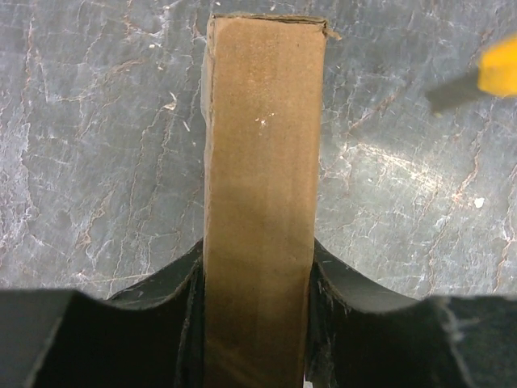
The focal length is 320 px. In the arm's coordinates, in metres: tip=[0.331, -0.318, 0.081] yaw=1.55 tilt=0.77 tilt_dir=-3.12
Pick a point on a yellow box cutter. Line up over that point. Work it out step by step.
Yellow box cutter: pixel (494, 78)
Going straight down, the gripper lands at: (258, 236)
Gap right in the picture ≈ 0.071 m
Gap up in the picture ≈ 0.057 m
Picture right, in the arm's axes = (cos(yaw), sin(yaw)) = (cos(1.55), sin(1.55)) = (0.021, 1.000)
Picture up, in the arm's axes = (-sin(yaw), cos(yaw)) = (-1.000, 0.021)
Move = gap right · picture right + gap up · picture up = 0.071 · (0.021, 1.000) + 0.057 · (-1.000, 0.021) = (-0.056, 0.072) m
New position = tip + move = (0.331, -0.318) + (-0.056, 0.072) = (0.275, -0.246) m
Distance to move = √((-0.056)² + 0.072²) = 0.091 m
Lined up to begin with (within 0.02 m)? 0.091 ≥ 0.02, so no
